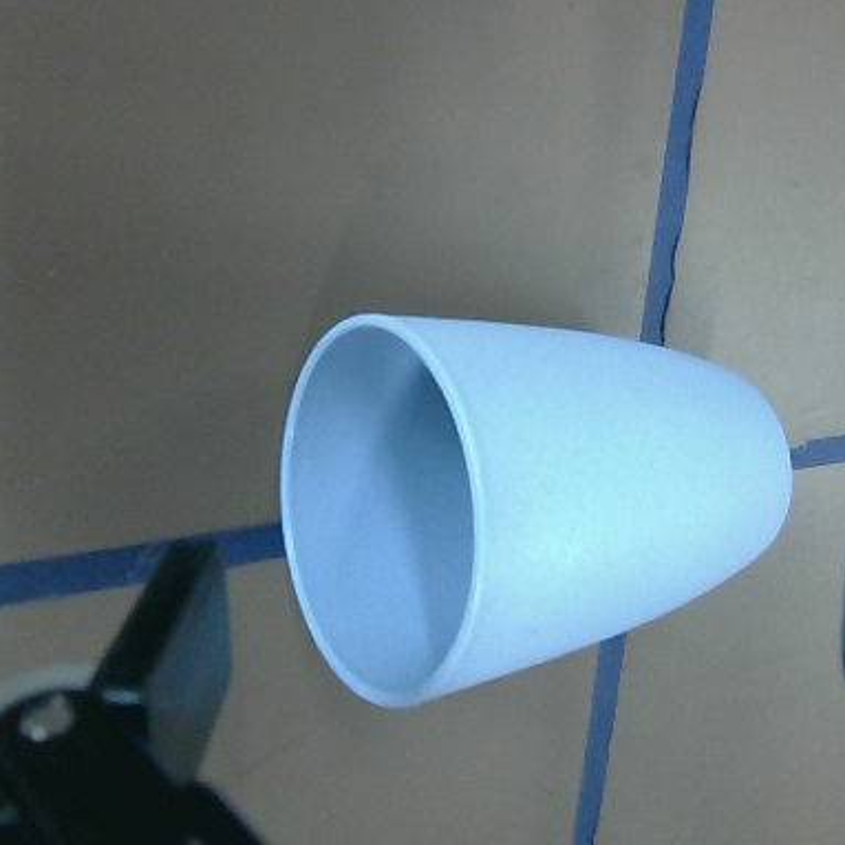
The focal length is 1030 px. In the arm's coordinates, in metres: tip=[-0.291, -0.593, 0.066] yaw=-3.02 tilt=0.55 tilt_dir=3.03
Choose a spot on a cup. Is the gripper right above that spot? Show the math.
Cup: pixel (508, 493)
Going straight down, the gripper lands at: (487, 522)
Error right in the picture ≈ 0.005 m
Error up in the picture ≈ 0.003 m
Picture right, in the arm's axes = (cos(yaw), sin(yaw)) = (cos(-3.02), sin(-3.02)) = (-0.993, -0.121)
Picture up, in the arm's axes = (-sin(yaw), cos(yaw)) = (0.121, -0.993)
Move = error right · picture right + error up · picture up = 0.005 · (-0.993, -0.121) + 0.003 · (0.121, -0.993) = (-0.005, -0.004) m
Target = tip + move = (-0.291, -0.593) + (-0.005, -0.004) = (-0.296, -0.597) m
Distance to move = √((-0.005)² + (-0.004)²) = 0.006 m
Lined up (within 0.02 m)? 0.006 < 0.02, so yes
